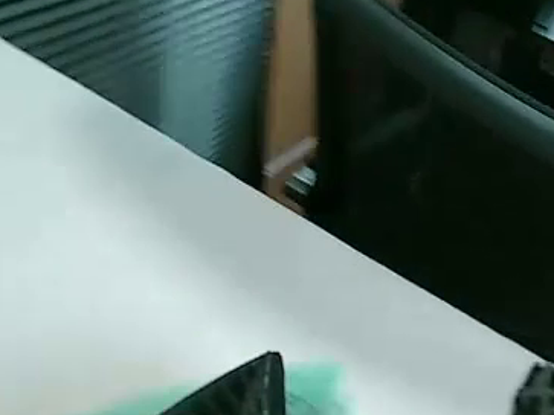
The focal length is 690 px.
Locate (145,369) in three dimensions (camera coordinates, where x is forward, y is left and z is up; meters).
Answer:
(0.448, 0.085, -0.106)

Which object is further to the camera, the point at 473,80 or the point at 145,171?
the point at 145,171

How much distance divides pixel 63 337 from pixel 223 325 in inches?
4.15

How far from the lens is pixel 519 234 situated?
0.54 metres

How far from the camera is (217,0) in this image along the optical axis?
1.16 metres

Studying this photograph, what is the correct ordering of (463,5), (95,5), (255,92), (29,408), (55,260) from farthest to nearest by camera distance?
1. (463,5)
2. (255,92)
3. (95,5)
4. (55,260)
5. (29,408)

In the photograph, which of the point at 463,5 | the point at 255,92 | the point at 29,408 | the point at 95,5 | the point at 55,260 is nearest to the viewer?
the point at 29,408

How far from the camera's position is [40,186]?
562 millimetres

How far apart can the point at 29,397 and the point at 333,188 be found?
38.5 cm

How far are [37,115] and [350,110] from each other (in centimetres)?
27.3

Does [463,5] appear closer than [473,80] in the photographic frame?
No

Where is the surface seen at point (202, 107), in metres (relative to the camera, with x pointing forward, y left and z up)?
(1.273, 0.134, 0.179)

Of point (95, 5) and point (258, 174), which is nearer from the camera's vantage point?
point (95, 5)

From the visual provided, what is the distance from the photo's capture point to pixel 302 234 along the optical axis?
1.858ft

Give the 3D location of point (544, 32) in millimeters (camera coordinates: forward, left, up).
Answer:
(1134, -439, 286)

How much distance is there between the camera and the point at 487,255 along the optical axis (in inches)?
22.83

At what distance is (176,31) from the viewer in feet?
3.67

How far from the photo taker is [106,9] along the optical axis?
1.00m

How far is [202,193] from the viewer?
58.5 cm

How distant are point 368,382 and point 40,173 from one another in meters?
0.31

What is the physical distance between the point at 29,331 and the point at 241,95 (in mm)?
926

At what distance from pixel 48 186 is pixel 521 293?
0.40 meters

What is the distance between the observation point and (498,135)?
43.5 centimetres
